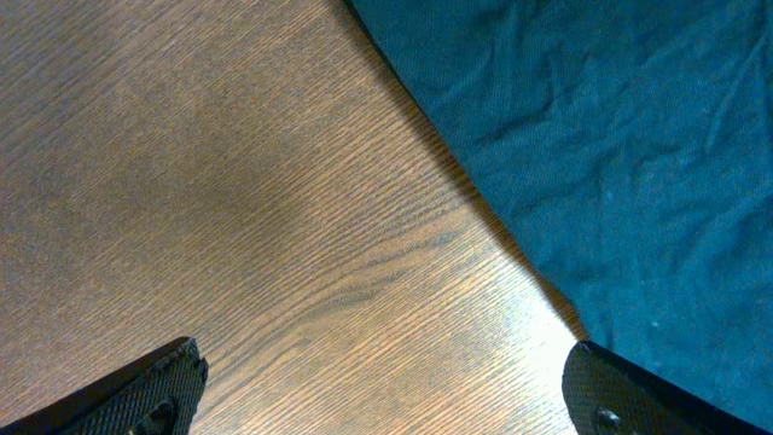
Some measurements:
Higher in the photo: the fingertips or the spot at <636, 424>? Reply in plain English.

The fingertips are higher in the photo.

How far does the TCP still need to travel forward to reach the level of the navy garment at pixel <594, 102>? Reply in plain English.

The approach depth from the fingertips to the navy garment at pixel <594, 102> is about 12.0 cm.

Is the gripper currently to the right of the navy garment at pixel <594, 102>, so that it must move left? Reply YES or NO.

NO

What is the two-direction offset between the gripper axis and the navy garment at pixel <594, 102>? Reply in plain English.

The alignment correction needed for the navy garment at pixel <594, 102> in the gripper frame is 10.0 cm to the right and 4.4 cm up.

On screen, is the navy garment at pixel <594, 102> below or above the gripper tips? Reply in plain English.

The navy garment at pixel <594, 102> appears above the gripper tips in the image.

